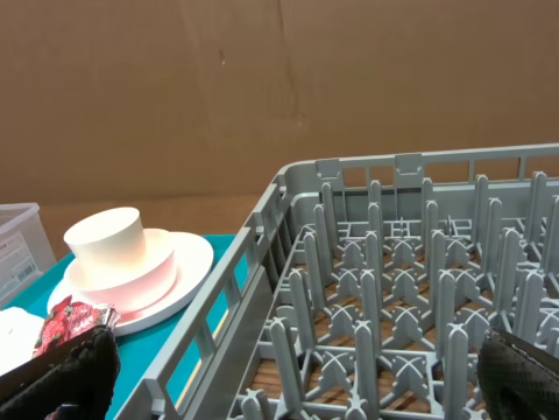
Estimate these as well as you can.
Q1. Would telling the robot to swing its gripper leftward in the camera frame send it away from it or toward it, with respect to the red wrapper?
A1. toward it

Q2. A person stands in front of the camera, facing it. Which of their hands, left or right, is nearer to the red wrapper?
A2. right

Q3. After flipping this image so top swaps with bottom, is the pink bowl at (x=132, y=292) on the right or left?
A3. left

